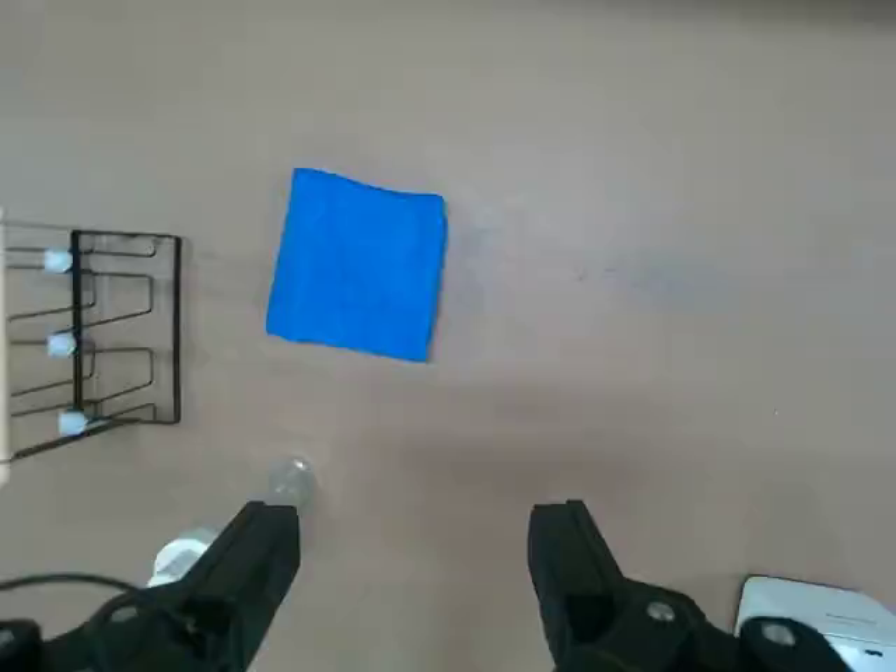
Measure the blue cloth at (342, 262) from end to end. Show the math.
Real size ≈ 17.8 cm
Endpoints: (278, 250), (438, 281)
Size in pixels = sqrt((438 - 278)^2 + (281 - 250)^2) = 163 px
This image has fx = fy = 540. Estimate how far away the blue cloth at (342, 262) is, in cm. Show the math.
Depth = focal length * real size / size in pixels = 540 * 17.8 / 163 = 59.0 cm
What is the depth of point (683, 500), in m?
0.618
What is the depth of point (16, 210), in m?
0.655
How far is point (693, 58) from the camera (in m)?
0.575
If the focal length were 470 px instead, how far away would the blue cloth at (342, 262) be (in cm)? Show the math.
Depth = focal length * real size / size in pixels = 470 * 17.8 / 163 = 51.3 cm
